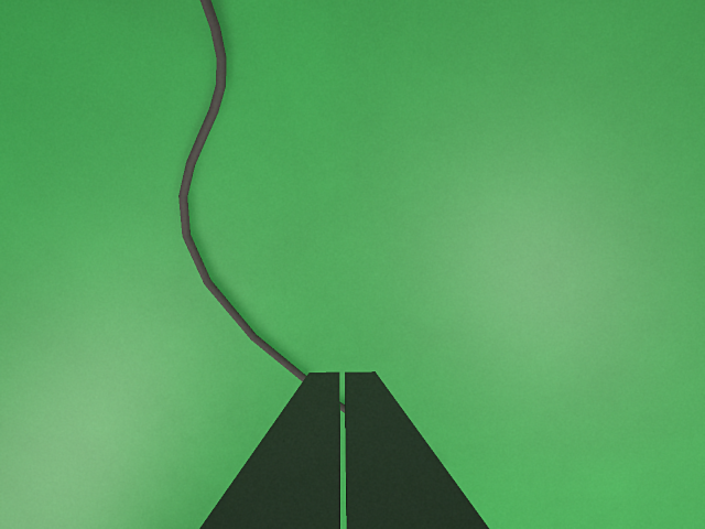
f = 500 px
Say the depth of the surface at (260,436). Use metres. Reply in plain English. The camera is 0.268 metres from the surface at (260,436).
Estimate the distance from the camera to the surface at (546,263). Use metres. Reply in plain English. Close to 0.215 metres.
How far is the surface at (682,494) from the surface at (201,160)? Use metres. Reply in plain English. Just about 0.312 metres.
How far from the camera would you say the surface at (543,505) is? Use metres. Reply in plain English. Approximately 0.288 metres.
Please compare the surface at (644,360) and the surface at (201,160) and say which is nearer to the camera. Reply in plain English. The closer one is the surface at (201,160).
